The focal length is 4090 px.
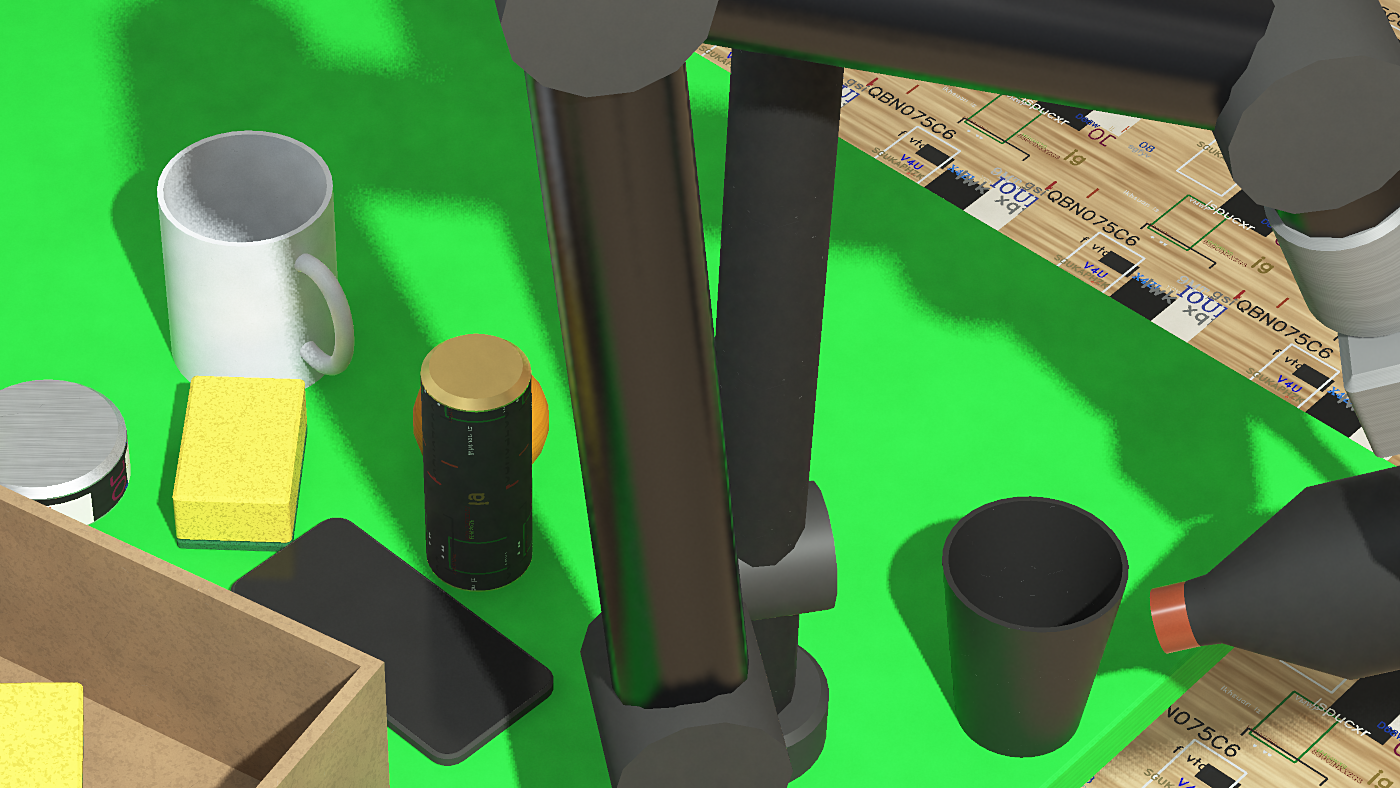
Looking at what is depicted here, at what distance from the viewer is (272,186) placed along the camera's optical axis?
213.4 cm

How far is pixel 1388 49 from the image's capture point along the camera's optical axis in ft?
4.98

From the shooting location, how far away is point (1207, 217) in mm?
3394

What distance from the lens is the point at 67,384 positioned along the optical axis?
2081mm

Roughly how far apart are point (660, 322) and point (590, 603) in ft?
1.60

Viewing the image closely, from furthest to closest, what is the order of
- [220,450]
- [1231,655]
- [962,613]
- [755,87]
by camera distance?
[1231,655] → [220,450] → [962,613] → [755,87]

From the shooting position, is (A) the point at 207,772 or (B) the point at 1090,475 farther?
(B) the point at 1090,475

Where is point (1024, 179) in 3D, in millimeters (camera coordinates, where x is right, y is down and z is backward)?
(272, -179, -3422)

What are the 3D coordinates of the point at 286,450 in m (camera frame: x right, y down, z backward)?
(-0.207, 0.028, -2.048)

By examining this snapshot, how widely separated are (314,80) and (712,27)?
2.878ft

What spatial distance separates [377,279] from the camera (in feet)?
7.20

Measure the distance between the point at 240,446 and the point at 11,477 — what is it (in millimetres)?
114

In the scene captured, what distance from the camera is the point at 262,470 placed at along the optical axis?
2.04m

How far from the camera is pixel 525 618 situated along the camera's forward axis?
6.630ft

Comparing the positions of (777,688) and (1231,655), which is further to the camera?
(1231,655)

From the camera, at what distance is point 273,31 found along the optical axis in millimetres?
2341

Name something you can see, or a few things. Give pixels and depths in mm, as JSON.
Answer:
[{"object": "can", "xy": [477, 461], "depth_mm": 1963}, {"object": "cup", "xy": [1028, 586], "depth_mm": 1974}]

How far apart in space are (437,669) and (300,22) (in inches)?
20.19
